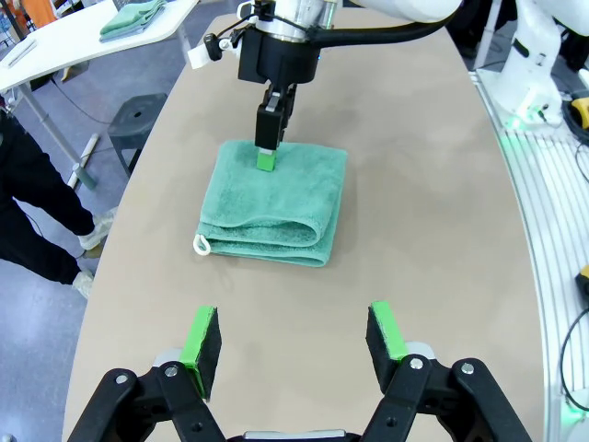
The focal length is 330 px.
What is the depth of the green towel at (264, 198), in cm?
43.2
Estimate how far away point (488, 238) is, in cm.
38.9
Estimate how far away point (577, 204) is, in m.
0.55
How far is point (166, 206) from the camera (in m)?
0.46
